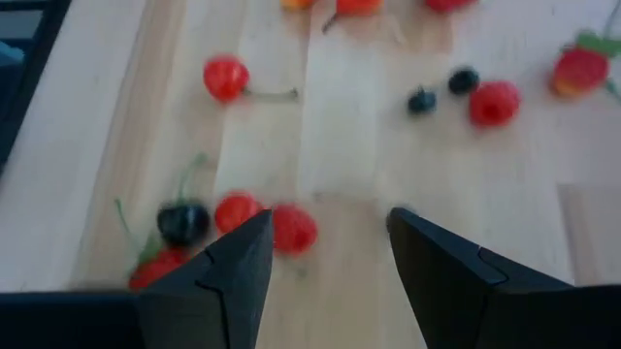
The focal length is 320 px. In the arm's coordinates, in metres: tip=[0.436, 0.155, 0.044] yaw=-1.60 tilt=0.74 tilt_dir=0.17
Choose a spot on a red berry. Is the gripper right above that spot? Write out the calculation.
Red berry: at (293, 230)
Where the gripper would land: (348, 247)
Gap right in the picture ≈ -0.024 m
Gap up in the picture ≈ 0.006 m
Picture right, in the arm's axes = (cos(yaw), sin(yaw)) = (cos(-1.60), sin(-1.60)) = (-0.029, -1.000)
Picture up, in the arm's axes = (-sin(yaw), cos(yaw)) = (1.000, -0.029)
Move = gap right × picture right + gap up × picture up = -0.024 × (-0.029, -1.000) + 0.006 × (1.000, -0.029) = (0.007, 0.024) m
New position = tip + move = (0.436, 0.155) + (0.007, 0.024) = (0.443, 0.179) m
Distance to move = √(0.007² + 0.024²) = 0.025 m
Lined up (within 0.02 m)? 0.025 ≥ 0.02, so no
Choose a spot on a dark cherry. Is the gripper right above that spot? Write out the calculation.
Dark cherry: at (182, 222)
Where the gripper would land: (348, 247)
Gap right in the picture ≈ -0.077 m
Gap up in the picture ≈ 0.010 m
Picture right, in the arm's axes = (cos(yaw), sin(yaw)) = (cos(-1.60), sin(-1.60)) = (-0.029, -1.000)
Picture up, in the arm's axes = (-sin(yaw), cos(yaw)) = (1.000, -0.029)
Move = gap right × picture right + gap up × picture up = -0.077 × (-0.029, -1.000) + 0.010 × (1.000, -0.029) = (0.012, 0.077) m
New position = tip + move = (0.436, 0.155) + (0.012, 0.077) = (0.448, 0.232) m
Distance to move = √(0.012² + 0.077²) = 0.078 m
Lined up (within 0.02 m)? 0.078 ≥ 0.02, so no
